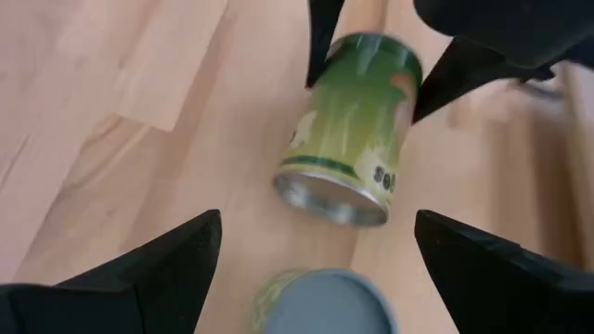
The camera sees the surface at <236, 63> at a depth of 228 mm.
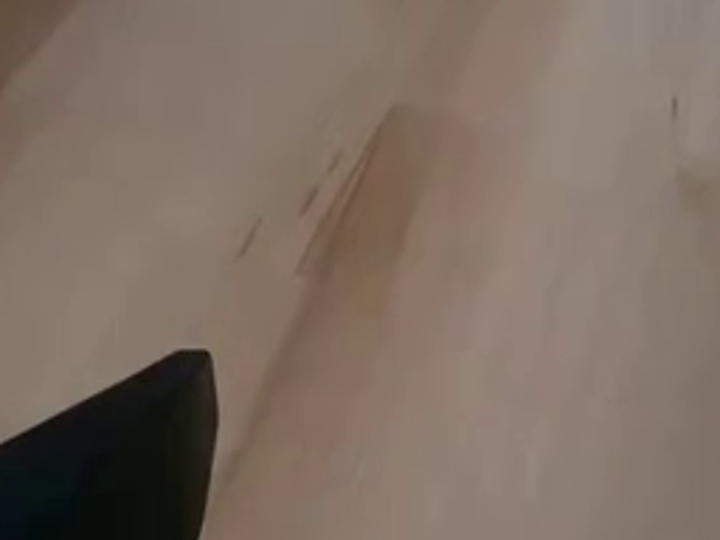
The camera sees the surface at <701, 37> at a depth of 328 mm.
